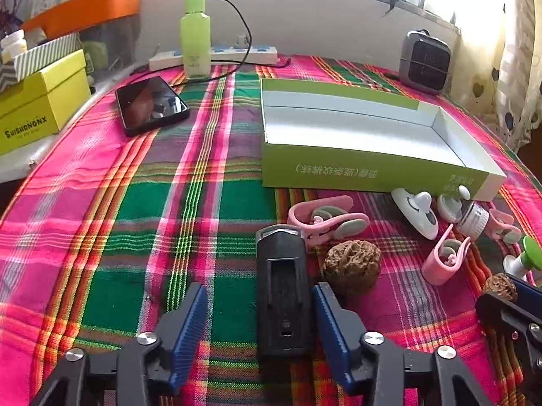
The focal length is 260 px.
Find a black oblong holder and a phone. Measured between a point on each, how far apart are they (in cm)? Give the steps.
Black oblong holder: pixel (283, 294), depth: about 10.8 cm
Phone: pixel (151, 104), depth: about 26.2 cm
Gap across the image: about 22.1 cm
Depth gap = 26.2 - 10.8 = 15.4 cm
Straight-line distance = sqrt(gap across the image^2 + depth gap^2) = sqrt(22.1^2 + 15.4^2) = 26.9 cm
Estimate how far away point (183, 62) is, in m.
0.33
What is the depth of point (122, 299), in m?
0.12
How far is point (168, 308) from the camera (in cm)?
12.0
